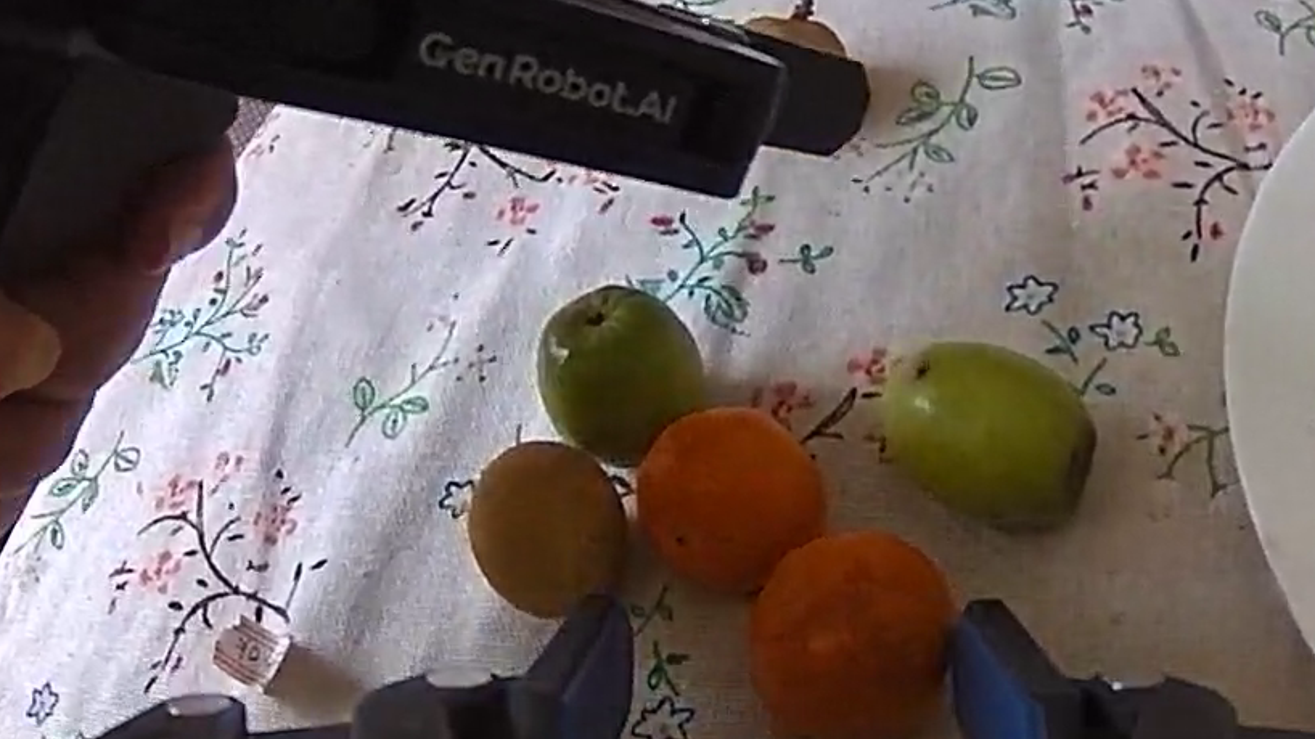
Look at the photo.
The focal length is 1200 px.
Which way does the orange at (847, 630) have to go in the picture to reach the green fruit at (991, 434)? Up or down? Up
In terms of width, is the green fruit at (991, 434) larger than 0.014 metres? Yep
